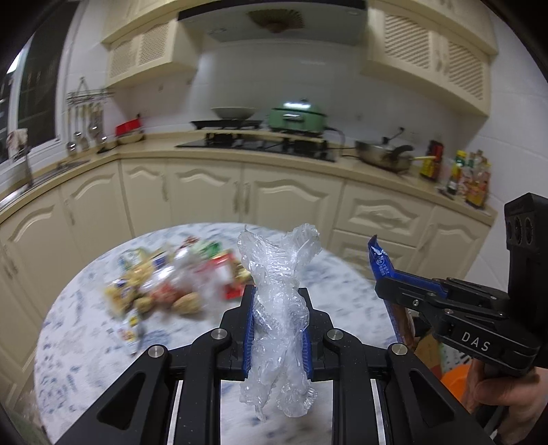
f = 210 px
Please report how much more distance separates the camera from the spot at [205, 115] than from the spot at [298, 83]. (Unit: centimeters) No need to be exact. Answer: 22
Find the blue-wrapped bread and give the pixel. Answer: Not in view
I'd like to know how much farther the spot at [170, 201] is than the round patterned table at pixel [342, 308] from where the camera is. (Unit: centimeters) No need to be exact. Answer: 79
